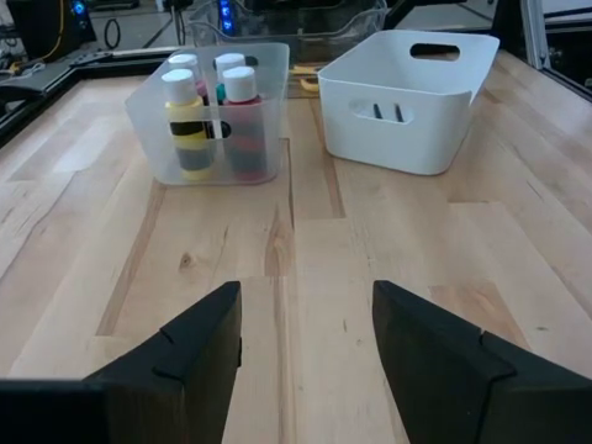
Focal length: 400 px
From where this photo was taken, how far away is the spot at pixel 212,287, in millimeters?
Its depth is about 278 millimeters.
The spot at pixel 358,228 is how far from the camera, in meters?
That's 0.323 meters.
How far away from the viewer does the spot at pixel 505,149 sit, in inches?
Approximately 16.2 inches.
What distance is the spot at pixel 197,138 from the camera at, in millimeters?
The depth is 354 millimeters.
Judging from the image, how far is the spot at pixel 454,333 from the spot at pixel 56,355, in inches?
Looks like 9.8 inches.
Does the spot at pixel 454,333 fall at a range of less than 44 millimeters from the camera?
No
